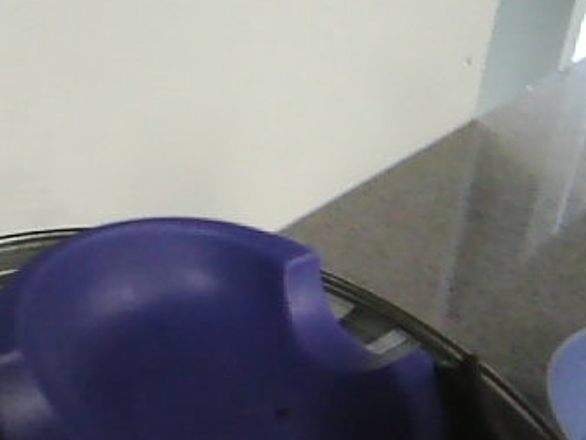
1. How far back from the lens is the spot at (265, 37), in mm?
Depth: 517 mm.
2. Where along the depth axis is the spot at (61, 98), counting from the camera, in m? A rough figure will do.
Depth: 0.41 m.
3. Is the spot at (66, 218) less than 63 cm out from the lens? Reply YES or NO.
YES
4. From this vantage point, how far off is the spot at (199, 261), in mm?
Roughly 134 mm from the viewpoint.
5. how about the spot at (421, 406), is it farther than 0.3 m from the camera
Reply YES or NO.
NO
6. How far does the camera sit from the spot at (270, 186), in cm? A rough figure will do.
59 cm from the camera.
